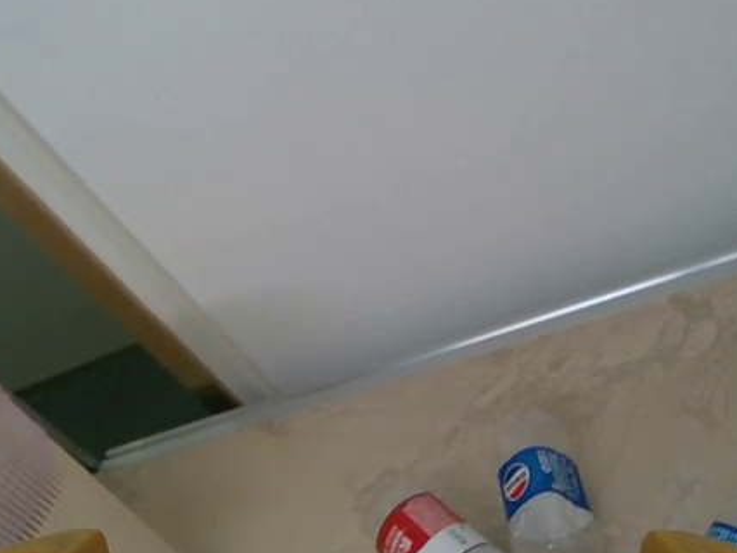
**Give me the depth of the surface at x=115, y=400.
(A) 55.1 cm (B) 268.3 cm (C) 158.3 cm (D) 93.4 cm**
B

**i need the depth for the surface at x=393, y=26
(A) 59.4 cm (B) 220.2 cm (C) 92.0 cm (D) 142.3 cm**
A

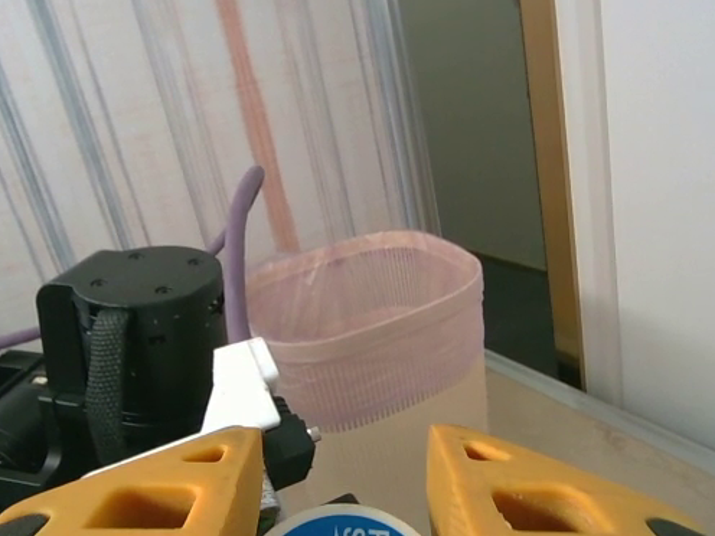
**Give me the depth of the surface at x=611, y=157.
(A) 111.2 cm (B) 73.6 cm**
B

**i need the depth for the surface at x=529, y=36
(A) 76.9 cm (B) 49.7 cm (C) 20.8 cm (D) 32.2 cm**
A

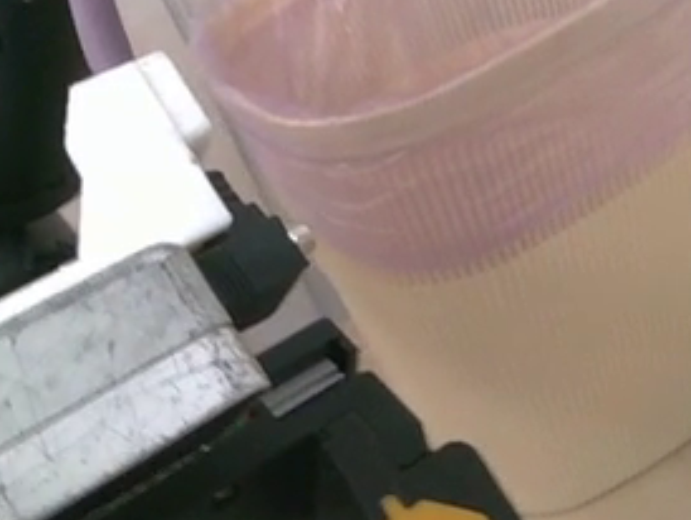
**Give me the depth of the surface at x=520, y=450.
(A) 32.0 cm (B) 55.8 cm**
B

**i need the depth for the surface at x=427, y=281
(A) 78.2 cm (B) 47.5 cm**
B

